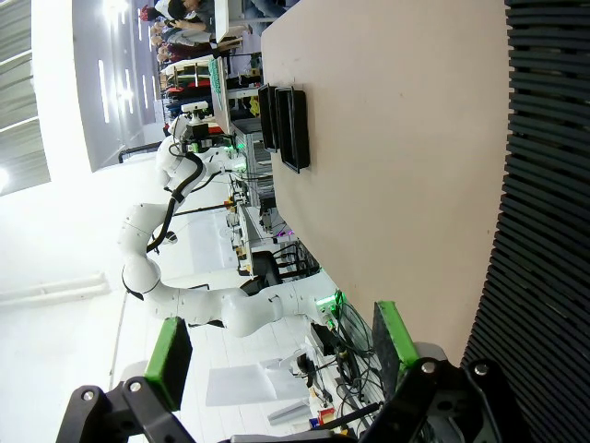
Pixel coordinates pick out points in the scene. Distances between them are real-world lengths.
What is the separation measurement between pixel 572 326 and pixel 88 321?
4.681 meters

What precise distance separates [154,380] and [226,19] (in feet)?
6.352

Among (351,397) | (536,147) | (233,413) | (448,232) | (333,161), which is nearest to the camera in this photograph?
(536,147)

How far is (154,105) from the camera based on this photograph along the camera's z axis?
7.529 m

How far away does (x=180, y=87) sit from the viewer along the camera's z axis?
138.57 inches

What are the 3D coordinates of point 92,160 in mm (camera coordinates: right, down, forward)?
(-2602, -880, 3673)

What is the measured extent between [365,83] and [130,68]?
23.361 ft

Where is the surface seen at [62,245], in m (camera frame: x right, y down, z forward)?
(-3.150, 0.229, 3.736)

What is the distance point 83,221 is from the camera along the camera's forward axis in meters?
3.765

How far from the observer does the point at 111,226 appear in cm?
394.6

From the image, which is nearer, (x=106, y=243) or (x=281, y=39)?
(x=281, y=39)

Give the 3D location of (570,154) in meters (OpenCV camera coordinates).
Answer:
(0.174, -0.047, 0.157)

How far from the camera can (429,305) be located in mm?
385

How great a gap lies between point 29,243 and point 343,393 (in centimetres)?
450.0

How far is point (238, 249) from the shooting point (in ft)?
9.076

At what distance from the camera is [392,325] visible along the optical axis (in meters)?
0.118

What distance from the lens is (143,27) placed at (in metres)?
6.532

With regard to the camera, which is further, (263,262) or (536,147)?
(263,262)

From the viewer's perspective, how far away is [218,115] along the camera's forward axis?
2.645 metres

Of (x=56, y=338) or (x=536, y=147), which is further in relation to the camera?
(x=56, y=338)

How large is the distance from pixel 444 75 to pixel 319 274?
35.28 inches

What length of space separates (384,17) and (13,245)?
16.574ft

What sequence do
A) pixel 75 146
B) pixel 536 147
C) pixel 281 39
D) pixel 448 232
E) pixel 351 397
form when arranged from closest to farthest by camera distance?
pixel 536 147 → pixel 448 232 → pixel 281 39 → pixel 351 397 → pixel 75 146
